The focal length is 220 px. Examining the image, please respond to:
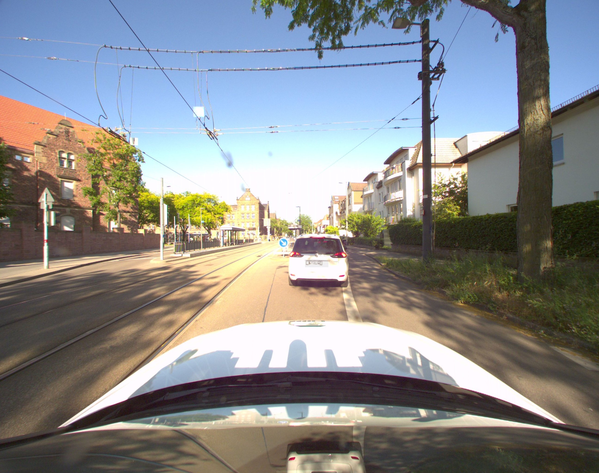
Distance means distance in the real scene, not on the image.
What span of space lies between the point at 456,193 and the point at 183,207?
57130mm

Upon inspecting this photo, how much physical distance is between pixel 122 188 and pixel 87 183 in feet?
22.8

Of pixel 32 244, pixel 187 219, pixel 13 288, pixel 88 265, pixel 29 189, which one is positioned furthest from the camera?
pixel 187 219

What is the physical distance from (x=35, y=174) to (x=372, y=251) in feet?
139

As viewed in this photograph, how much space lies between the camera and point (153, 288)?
23.1 ft

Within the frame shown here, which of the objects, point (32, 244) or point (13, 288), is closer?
point (13, 288)

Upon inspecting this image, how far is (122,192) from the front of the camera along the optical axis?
30.7 metres

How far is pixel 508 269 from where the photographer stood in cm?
507

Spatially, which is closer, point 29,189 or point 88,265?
point 88,265

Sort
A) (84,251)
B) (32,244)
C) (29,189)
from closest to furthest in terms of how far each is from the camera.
(32,244) → (84,251) → (29,189)

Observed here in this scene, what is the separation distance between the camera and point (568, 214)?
6621 millimetres

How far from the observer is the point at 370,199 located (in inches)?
1454

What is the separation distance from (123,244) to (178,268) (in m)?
19.8

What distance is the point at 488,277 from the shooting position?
5.28 meters

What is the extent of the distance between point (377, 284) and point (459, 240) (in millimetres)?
6877

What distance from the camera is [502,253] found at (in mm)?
5705

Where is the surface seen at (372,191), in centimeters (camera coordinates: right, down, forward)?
(1086, -674, 3523)

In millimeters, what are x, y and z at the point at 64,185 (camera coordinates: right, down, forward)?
(-32603, -6706, 30587)

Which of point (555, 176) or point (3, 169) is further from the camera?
point (3, 169)

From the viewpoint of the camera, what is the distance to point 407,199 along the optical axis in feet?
80.9

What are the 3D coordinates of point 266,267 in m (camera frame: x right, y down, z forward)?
(-1.89, 1.61, 11.34)

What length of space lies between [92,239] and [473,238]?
1176 inches

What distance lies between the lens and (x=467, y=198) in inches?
706
